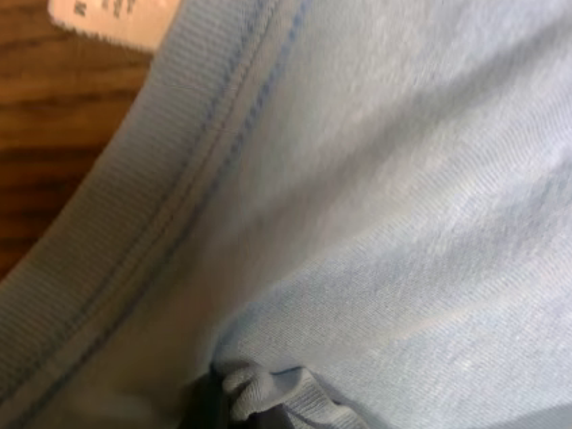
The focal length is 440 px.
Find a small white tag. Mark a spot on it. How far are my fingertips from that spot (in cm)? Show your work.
Where the fingertips would meet: pixel (235, 398), depth: about 9.5 cm
Small white tag: pixel (127, 20), depth: about 8.5 cm
Ahead = object depth - fingertip depth = 8.5 - 9.5 = -1.0 cm
Right of the fingertips: about -2.1 cm
Down from the fingertips: about -7.7 cm
Total distance = sqrt(ahead^2 + right^2 + down^2) = sqrt((-1.0)^2 + (-2.1)^2 + (-7.7)^2) = 8.0 cm
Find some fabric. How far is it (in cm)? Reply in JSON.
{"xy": [363, 226], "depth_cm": 9.4}
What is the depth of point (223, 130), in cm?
8.9
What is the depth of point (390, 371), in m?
0.102
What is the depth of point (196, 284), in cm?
9.2
